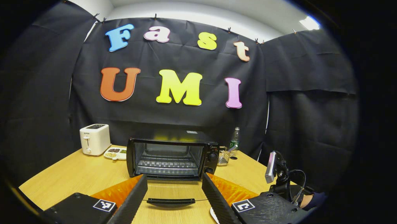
The camera is separated from the white toaster near (x=95, y=139) by 42.8 centimetres.
The camera is separated from the black electric oven near (x=171, y=157) by 53.2 centimetres.
The camera is separated from the door handle near (x=171, y=202) by 25.3 centimetres.
The camera is separated from the surface at (x=107, y=77) by 70.3 centimetres.
The camera is separated from the surface at (x=103, y=143) by 49.1 centimetres.
The camera is separated from the surface at (x=130, y=180) by 10.5 centimetres.
